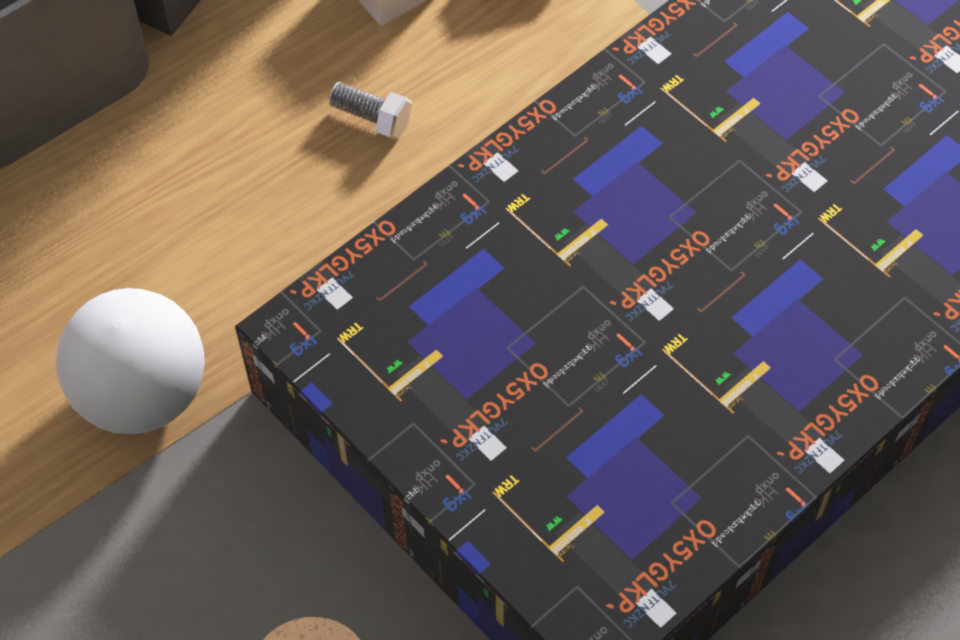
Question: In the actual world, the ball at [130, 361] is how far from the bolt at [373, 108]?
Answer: 17.5 centimeters.

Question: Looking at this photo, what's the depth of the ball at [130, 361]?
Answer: 68.7 centimeters.

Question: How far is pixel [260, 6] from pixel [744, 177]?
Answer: 25.3 centimeters.

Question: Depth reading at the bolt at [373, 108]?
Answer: 79.5 centimeters.

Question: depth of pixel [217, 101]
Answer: 81.4 centimeters.

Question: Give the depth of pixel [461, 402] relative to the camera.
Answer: 67.5 centimeters.

